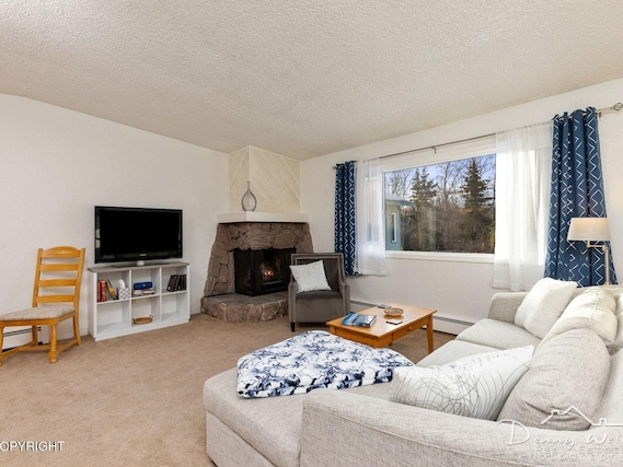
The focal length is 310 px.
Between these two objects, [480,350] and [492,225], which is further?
[492,225]

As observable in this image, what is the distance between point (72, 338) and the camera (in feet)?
10.9

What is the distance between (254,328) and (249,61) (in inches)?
109

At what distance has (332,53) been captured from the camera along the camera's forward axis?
2.31 m

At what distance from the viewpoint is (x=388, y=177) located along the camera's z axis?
4258mm

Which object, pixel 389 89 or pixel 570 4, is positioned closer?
pixel 570 4

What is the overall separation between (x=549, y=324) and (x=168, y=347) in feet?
10.4

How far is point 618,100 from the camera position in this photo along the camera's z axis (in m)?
2.67

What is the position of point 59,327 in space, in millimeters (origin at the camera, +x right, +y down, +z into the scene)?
(-2712, 1013, 3230)

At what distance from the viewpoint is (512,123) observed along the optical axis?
3.17 metres

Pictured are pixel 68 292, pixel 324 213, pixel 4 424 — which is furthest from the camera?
pixel 324 213

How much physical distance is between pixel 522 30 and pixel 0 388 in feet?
14.4

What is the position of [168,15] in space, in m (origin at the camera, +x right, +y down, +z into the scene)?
(-0.92, -1.39, 1.95)

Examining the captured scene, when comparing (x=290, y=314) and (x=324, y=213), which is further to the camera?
(x=324, y=213)

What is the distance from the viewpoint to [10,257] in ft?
9.89

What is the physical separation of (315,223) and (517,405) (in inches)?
165

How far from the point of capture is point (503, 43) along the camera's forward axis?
7.17ft

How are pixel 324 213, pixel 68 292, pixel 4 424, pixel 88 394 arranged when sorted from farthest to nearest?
pixel 324 213 → pixel 68 292 → pixel 88 394 → pixel 4 424

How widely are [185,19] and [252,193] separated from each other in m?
2.60

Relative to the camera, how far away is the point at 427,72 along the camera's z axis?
8.40 feet

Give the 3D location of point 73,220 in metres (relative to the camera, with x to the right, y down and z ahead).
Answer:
(-2.68, -0.15, 3.39)

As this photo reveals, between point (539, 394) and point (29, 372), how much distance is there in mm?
3429

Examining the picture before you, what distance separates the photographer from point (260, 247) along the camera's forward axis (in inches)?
174
